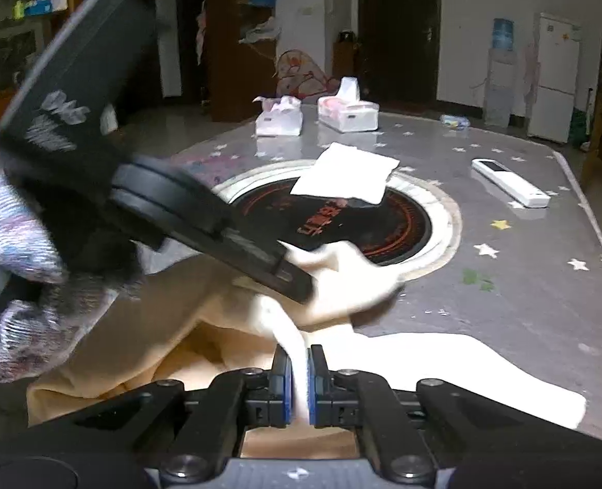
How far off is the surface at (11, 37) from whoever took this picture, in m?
1.554 m
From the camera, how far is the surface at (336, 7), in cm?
383.1 cm
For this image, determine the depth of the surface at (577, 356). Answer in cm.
23.1 cm
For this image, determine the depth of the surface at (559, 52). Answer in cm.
304.4 cm
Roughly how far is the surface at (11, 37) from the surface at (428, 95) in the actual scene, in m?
4.380 m
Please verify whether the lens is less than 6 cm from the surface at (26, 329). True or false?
false
